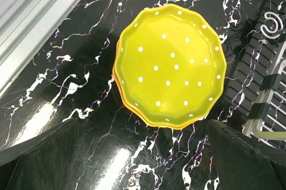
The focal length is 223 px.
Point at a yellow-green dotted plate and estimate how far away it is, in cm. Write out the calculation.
Pixel: (169, 66)
Opposite edges: (160, 127), (179, 6)
Span in pixels = sqrt((179 - 160)^2 + (127 - 6)^2) = 122 px
Actual span ≈ 19.8 cm
Depth = focal length * actual span / span in pixels = 223 * 19.8 / 122 = 36.2 cm
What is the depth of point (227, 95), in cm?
42.9
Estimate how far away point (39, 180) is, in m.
0.09
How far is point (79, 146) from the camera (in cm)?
33.9
